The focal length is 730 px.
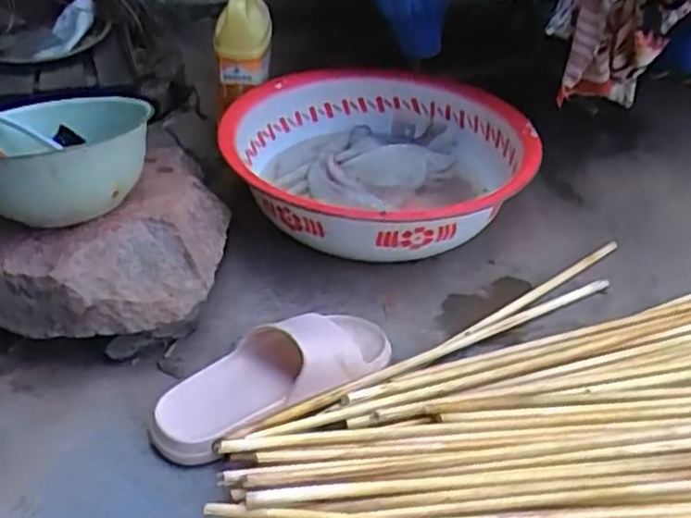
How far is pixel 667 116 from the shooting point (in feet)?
3.76

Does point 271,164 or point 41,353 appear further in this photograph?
point 271,164

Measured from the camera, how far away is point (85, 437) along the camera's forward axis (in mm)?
689

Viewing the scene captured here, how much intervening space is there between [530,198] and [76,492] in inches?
26.76

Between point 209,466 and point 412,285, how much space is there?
13.01 inches

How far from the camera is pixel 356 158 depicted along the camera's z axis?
3.352 feet

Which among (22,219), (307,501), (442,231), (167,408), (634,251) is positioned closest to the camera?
(307,501)

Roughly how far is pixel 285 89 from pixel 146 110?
0.29 meters

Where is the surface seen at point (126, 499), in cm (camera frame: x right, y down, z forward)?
(-18.8, 20.6, 62.6)

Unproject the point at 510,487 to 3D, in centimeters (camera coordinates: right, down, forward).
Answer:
(14.1, 19.5, 62.2)

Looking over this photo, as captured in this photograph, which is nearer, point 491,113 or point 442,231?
point 442,231

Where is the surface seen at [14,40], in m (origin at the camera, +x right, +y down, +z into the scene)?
(-0.506, -0.335, 1.116)

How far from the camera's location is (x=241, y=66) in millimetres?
1028

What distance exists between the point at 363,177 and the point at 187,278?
0.38 m

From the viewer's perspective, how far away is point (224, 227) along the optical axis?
0.88 meters

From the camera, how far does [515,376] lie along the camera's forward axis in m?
0.73

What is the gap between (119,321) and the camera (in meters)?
0.71

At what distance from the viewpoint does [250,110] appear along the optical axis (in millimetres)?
991

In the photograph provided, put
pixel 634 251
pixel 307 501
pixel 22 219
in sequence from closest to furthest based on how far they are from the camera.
pixel 307 501
pixel 22 219
pixel 634 251

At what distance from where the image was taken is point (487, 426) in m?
0.66

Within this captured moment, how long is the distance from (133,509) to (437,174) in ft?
2.05

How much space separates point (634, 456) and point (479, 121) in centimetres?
53.7
